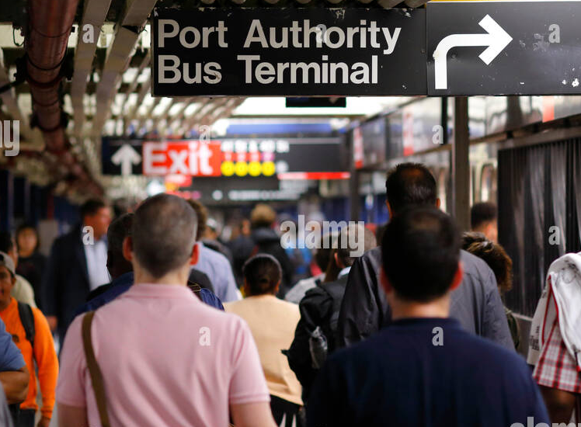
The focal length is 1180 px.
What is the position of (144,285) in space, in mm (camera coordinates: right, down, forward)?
(-412, 204, 3336)

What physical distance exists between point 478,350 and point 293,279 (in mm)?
9630

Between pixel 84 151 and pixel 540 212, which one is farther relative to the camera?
pixel 84 151

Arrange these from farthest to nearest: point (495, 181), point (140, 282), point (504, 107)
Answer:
point (495, 181) > point (504, 107) > point (140, 282)

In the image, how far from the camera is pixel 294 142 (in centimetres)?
1669

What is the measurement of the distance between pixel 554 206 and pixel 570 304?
136 inches

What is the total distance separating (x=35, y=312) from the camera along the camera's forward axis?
6741 mm

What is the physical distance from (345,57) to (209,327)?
242 centimetres

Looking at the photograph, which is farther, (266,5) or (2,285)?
(2,285)

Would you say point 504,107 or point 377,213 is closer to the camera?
point 504,107

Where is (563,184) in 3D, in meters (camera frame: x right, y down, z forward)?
(1.64, -0.18, 7.06)

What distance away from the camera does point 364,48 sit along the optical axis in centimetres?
543

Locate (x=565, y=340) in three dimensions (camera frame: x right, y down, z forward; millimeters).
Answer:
(903, 417, 3830)

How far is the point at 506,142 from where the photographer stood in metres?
8.19

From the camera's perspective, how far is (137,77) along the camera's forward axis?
30.5 ft

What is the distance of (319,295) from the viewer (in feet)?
17.5

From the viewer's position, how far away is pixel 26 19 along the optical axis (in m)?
5.61

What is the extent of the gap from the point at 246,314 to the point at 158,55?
6.44 feet

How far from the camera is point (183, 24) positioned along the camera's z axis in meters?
5.33

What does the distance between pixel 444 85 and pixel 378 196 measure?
10.5 meters

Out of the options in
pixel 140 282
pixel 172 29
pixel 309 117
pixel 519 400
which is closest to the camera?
pixel 519 400

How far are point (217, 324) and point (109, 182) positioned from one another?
2941cm

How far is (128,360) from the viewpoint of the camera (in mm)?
3229
